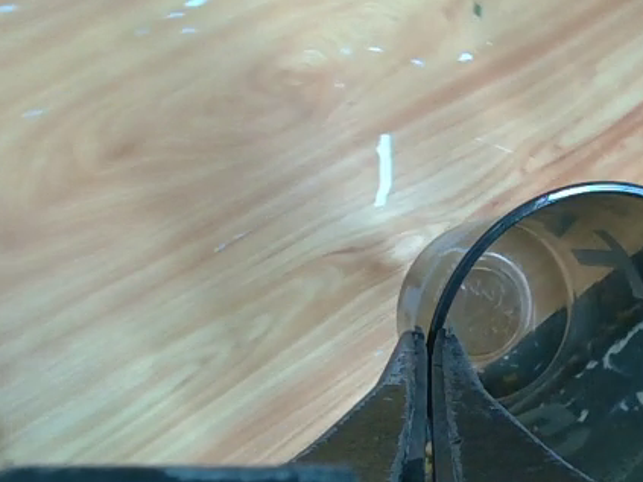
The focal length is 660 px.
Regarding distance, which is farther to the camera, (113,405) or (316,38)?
(316,38)

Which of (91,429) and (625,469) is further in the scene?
(91,429)

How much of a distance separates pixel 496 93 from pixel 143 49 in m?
0.163

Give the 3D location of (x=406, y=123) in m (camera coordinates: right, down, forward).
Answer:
(0.041, -0.056, 0.314)

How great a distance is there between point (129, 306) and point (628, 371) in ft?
0.649

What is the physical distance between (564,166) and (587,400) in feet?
0.598

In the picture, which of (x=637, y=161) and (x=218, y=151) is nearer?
(x=218, y=151)

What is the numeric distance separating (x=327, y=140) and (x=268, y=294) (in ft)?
0.243

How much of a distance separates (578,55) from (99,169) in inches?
9.47

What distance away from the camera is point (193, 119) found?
0.959 ft

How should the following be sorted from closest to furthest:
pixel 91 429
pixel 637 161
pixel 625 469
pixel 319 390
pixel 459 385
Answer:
pixel 459 385, pixel 625 469, pixel 91 429, pixel 319 390, pixel 637 161

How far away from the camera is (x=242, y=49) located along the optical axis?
0.976ft

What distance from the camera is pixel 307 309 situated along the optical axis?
302 millimetres

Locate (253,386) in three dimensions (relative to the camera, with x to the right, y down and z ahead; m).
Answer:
(-0.029, 0.064, 0.296)

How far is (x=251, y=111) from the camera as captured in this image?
298 millimetres

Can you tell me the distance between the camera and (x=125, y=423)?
11.19 inches

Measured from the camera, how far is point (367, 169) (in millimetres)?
309

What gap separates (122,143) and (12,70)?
46 mm

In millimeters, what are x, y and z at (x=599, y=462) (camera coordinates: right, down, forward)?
(76, 61, 168)

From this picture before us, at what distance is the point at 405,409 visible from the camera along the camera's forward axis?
0.096 metres

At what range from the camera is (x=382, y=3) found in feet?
1.024

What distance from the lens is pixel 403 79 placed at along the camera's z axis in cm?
31.4

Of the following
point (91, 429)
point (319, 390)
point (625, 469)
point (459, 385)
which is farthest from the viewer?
point (319, 390)
